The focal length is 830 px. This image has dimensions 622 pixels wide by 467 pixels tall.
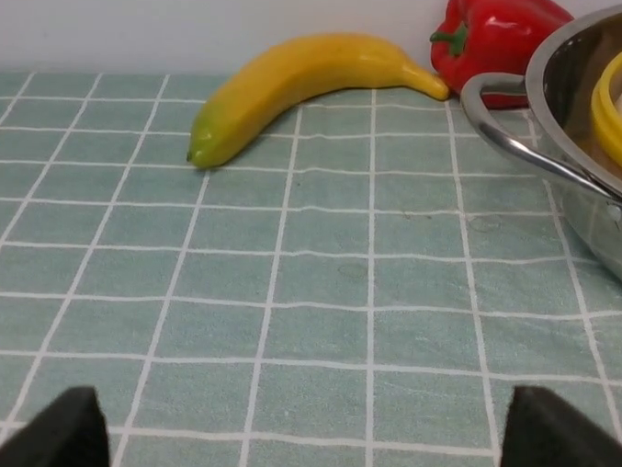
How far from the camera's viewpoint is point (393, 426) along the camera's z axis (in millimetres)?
315

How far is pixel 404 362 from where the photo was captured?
34.3cm

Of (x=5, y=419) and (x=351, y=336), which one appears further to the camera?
(x=351, y=336)

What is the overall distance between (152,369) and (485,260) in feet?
0.543

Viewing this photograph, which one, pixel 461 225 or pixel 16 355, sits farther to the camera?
pixel 461 225

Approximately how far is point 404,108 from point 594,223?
0.199m

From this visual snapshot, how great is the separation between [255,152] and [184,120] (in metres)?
0.060

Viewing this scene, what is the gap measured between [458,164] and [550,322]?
0.442ft

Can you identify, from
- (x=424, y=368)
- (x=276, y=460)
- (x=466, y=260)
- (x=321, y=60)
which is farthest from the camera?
(x=321, y=60)

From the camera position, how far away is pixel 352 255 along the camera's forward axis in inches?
15.86

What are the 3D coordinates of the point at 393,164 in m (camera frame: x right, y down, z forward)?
(0.047, -0.039, 0.471)

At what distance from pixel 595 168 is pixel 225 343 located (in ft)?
0.546

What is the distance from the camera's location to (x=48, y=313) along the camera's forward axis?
366 mm

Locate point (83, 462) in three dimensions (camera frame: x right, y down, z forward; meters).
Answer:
(-0.029, 0.029, 0.103)

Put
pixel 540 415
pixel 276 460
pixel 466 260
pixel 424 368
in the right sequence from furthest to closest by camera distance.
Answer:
pixel 466 260 > pixel 424 368 > pixel 276 460 > pixel 540 415

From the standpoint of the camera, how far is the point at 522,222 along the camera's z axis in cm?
42.6

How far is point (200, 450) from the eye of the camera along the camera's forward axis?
11.98 inches

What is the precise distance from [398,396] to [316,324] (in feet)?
0.173

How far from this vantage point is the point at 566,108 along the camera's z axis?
17.01 inches

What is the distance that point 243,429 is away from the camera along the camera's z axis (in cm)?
31.3

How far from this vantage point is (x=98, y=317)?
36.4cm

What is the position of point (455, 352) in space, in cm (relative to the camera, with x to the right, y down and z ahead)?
(6.0, 5.0, 34.8)

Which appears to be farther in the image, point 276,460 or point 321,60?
point 321,60
